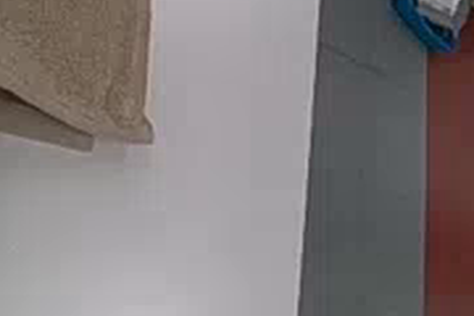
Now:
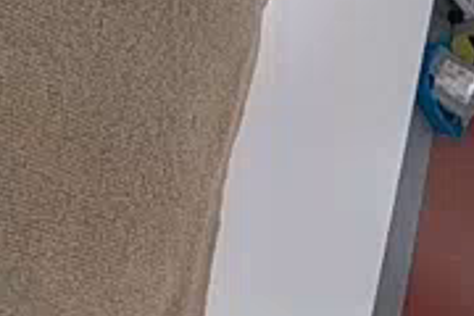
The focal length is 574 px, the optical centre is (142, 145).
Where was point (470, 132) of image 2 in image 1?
[462, 44]
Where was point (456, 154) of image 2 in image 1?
[454, 68]
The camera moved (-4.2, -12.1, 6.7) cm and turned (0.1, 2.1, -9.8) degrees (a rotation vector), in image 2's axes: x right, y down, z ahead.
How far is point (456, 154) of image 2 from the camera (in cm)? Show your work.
Match in image 1: (454, 68)
Lens distortion: small
Without the rotation = (454, 68) rotated by (-0.1, -2.1, 9.8) degrees = (436, 122)
Parallax in y = 122 - 154 = -32 px
Pixels from centre = 122 - 145 = -23 px
Depth = (focal length · move down - pixels from centre · move ahead) / parallax = (574 · (-12.1) - (-23) · 6.7) / (-32) = (-6945.4 - (-154.1)) / (-32) = -6791.3 / (-32) = 212.2 cm
